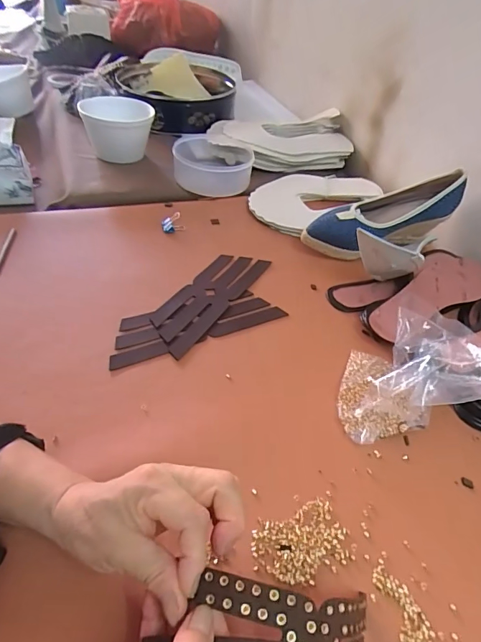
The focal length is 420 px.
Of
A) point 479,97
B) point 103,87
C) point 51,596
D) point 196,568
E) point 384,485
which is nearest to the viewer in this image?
point 196,568

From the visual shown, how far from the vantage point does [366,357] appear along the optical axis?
1.574 ft

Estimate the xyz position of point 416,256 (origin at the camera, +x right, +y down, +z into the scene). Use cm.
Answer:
(22.3, -8.2, 52.9)

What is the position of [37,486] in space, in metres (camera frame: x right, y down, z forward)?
(-0.138, 0.113, 0.284)

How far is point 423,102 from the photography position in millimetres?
682

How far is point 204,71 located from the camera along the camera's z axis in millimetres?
976

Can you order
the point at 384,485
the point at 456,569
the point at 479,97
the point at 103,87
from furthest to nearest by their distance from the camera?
1. the point at 103,87
2. the point at 479,97
3. the point at 384,485
4. the point at 456,569

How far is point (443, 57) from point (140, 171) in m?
0.52

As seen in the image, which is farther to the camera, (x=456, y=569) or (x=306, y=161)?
(x=306, y=161)

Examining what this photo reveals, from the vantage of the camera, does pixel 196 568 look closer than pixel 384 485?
Yes

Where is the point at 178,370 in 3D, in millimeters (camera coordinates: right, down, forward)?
(-67, 54, 454)

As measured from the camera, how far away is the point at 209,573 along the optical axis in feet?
0.81

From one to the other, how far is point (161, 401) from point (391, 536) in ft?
0.79

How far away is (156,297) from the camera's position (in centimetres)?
52.2

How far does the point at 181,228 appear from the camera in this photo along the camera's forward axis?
638 mm

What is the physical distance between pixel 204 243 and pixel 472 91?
46.8 cm

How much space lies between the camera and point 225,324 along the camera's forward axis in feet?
1.67

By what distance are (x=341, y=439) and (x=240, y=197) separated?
1.497ft

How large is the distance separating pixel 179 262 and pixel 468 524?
1.448ft

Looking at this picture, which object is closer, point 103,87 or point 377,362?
point 377,362

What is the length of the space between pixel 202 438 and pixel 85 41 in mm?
1220

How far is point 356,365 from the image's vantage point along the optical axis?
47.5cm

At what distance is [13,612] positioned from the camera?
292 mm
